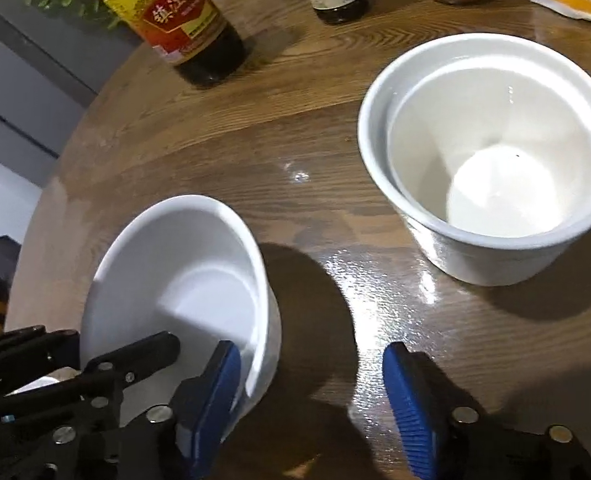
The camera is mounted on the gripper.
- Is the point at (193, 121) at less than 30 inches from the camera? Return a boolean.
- True
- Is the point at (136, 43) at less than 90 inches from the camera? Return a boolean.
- True
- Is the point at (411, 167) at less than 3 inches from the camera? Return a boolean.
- False
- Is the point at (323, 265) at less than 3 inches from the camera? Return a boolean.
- False
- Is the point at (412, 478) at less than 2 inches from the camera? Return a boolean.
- False
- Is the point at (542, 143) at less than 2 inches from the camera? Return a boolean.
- False
